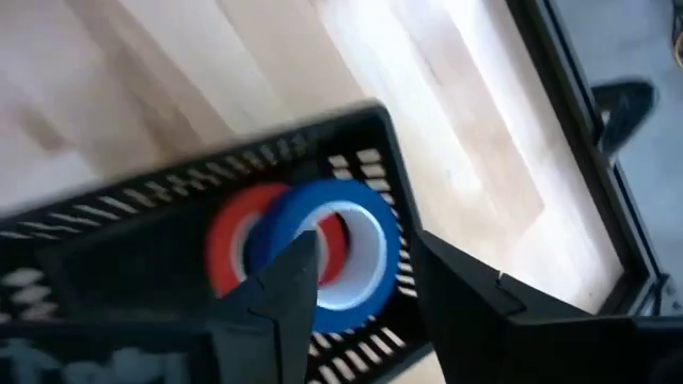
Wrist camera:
How far does the red roll at (231, 251) lie from the point of view of this shot?
14.4 cm
What's the z-distance of the blue roll at (347, 256) from the camera?
15.0 cm
What's the distance to point (20, 68) from the camera position?
13.6 cm
Is point (369, 79) further back in the scene than point (154, 60)? Return a boolean.
True
Is point (569, 271) less than 20 cm out from the lens? Return a boolean.
False
